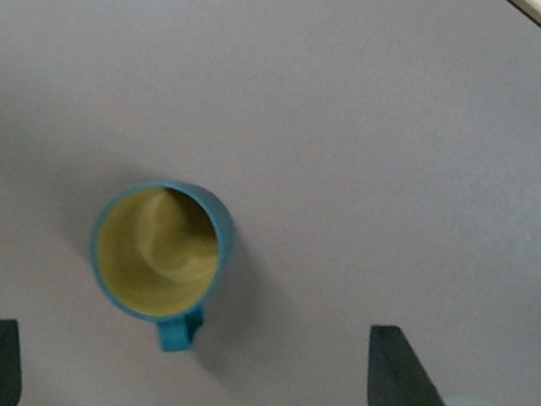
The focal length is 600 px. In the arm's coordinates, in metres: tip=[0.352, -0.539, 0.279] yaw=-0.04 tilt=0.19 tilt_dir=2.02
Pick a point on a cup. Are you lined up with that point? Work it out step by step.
Cup: at (163, 252)
Going straight down, the gripper lands at: (254, 244)
Error right in the image ≈ -0.066 m
Error up in the image ≈ -0.004 m
Image right, in the arm's axes = (cos(yaw), sin(yaw)) = (cos(-0.04), sin(-0.04)) = (0.999, -0.040)
Image up, in the arm's axes = (-sin(yaw), cos(yaw)) = (0.040, 0.999)
Move = error right × image right + error up × image up = -0.066 × (0.999, -0.040) + (-0.004) × (0.040, 0.999) = (-0.066, -0.001) m
Target = tip + move = (0.352, -0.539) + (-0.066, -0.001) = (0.286, -0.540) m
Length of the move = √((-0.066)² + (-0.001)²) = 0.066 m
Lined up (within 0.02 m)? 0.066 ≥ 0.02, so no
